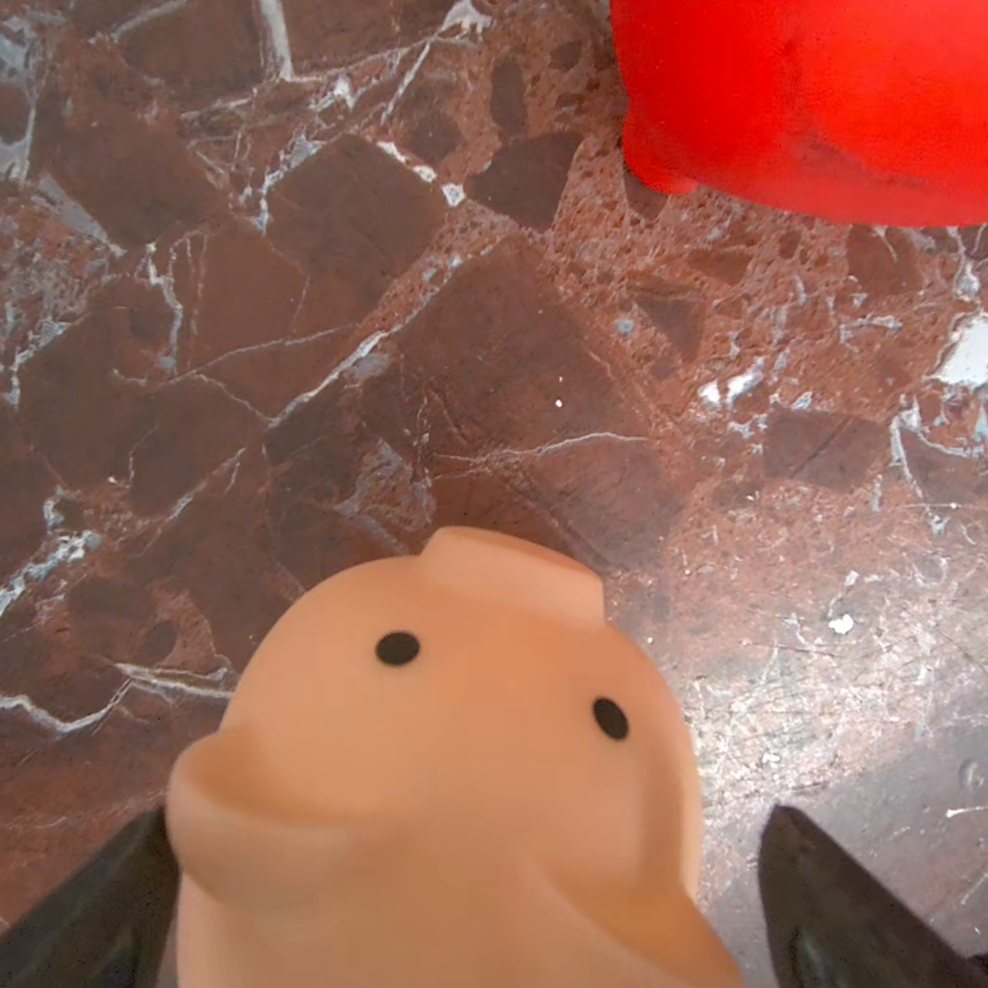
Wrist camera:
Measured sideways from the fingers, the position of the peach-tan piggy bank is 0.4 cm left.
